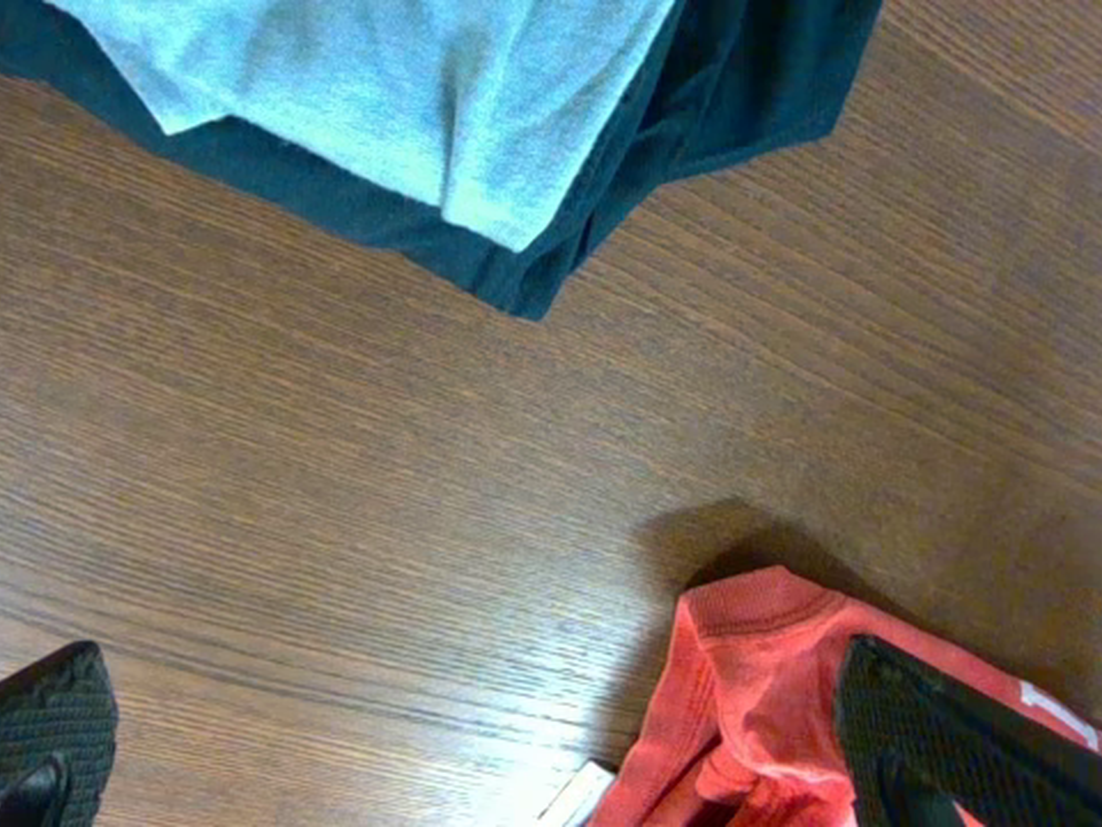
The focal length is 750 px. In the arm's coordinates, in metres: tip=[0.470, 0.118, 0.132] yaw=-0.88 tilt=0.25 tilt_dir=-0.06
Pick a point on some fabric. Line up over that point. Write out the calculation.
Fabric: pixel (735, 761)
Where the gripper would land: (400, 405)
Offset right in the picture ~ 0.110 m
Offset up in the picture ~ -0.123 m
Picture right, in the arm's axes = (cos(yaw), sin(yaw)) = (cos(-0.88), sin(-0.88)) = (0.637, -0.771)
Picture up, in the arm's axes = (-sin(yaw), cos(yaw)) = (0.771, 0.637)
Move = offset right * picture right + offset up * picture up = 0.110 * (0.637, -0.771) + (-0.123) * (0.771, 0.637) = (-0.025, -0.163) m
Target = tip + move = (0.470, 0.118) + (-0.025, -0.163) = (0.445, -0.045) m
Length of the move = sqrt((-0.025)**2 + (-0.163)**2) = 0.165 m
Lined up before the move (within 0.02 m)? 0.165 >= 0.02, so no
